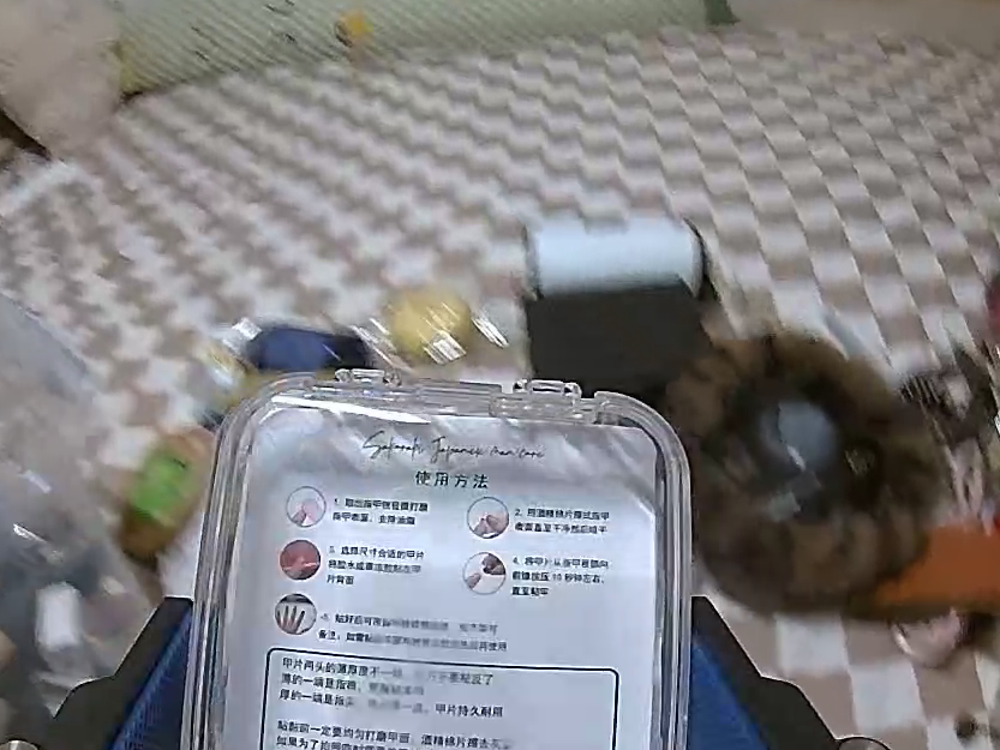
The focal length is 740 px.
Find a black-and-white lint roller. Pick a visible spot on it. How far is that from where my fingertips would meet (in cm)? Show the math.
Where the fingertips would meet: at (442, 620), depth ≈ 12.9 cm
Black-and-white lint roller: at (614, 298), depth ≈ 46.7 cm
Ahead = object depth - fingertip depth = 46.7 - 12.9 = 33.8 cm
Right of the fingertips ≈ 11.4 cm
Down from the fingertips ≈ -11.3 cm
Straight-line distance = √(ahead² + right² + down²) = √(33.8² + 11.4² + (-11.3)²) = 37.4 cm
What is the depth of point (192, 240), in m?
0.707
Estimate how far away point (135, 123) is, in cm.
93.9
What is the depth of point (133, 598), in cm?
38.5
